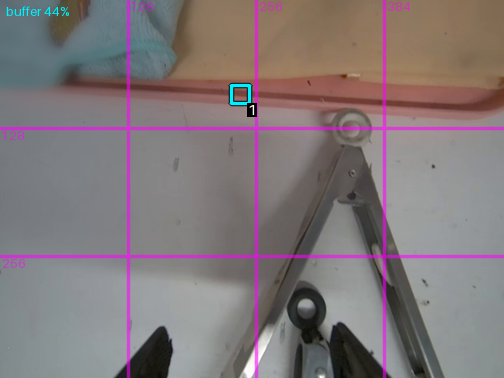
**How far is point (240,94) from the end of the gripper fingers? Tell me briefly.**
Point (240,94) is 14.0 centimetres away.

